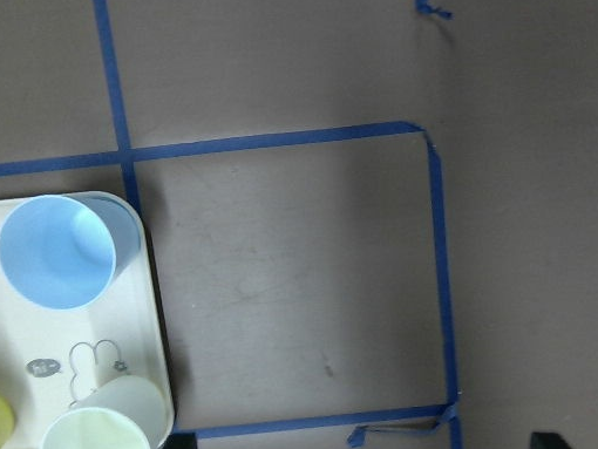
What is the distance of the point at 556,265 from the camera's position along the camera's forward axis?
0.432 metres

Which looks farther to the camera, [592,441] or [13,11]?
[592,441]

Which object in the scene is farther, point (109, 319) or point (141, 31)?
point (109, 319)

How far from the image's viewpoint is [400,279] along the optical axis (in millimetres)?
438

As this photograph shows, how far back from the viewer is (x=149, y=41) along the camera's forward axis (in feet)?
1.383

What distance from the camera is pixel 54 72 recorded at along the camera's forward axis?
1.400 feet

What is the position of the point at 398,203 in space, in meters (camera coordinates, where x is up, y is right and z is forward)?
(0.017, 0.079, 0.430)

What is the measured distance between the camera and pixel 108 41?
422mm

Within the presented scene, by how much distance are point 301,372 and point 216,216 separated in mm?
147

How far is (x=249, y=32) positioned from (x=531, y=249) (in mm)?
279

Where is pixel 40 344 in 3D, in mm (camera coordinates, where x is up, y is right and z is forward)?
(-99, -212, 454)

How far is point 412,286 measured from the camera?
1.439 ft

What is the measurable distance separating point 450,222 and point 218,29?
232 millimetres

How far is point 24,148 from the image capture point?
43.6cm

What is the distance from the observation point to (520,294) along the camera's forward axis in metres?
0.437

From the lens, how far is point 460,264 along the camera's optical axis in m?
0.435

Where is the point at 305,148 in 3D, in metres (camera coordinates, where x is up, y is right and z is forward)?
(0.059, 0.005, 0.427)

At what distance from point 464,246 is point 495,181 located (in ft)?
0.187

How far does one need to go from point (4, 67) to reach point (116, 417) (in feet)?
0.960

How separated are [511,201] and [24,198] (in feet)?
1.252

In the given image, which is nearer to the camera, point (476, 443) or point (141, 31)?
point (141, 31)
